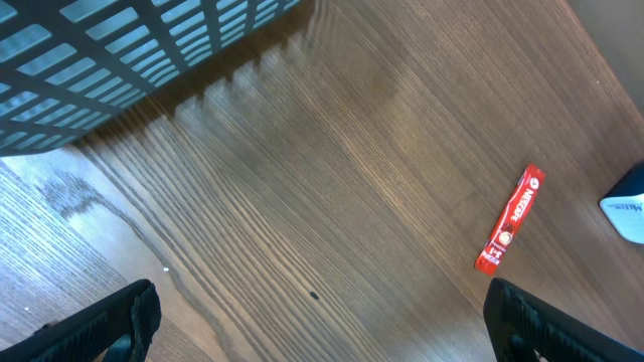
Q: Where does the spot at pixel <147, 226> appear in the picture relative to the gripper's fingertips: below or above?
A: Above
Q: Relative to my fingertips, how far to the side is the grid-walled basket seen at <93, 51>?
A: Left: 13 cm
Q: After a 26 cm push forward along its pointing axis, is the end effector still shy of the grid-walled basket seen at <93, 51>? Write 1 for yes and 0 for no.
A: 0
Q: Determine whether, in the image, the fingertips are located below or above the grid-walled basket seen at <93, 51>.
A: Below
